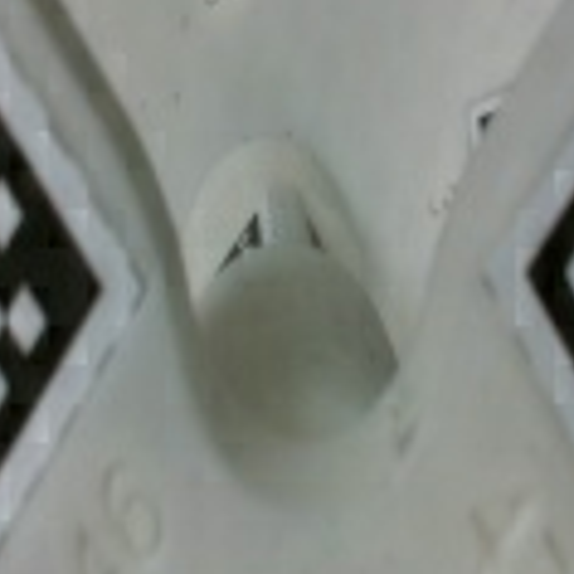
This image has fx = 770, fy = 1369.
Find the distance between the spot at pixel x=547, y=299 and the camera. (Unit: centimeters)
6.6 centimeters

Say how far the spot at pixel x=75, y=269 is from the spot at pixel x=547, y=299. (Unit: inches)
1.6 inches

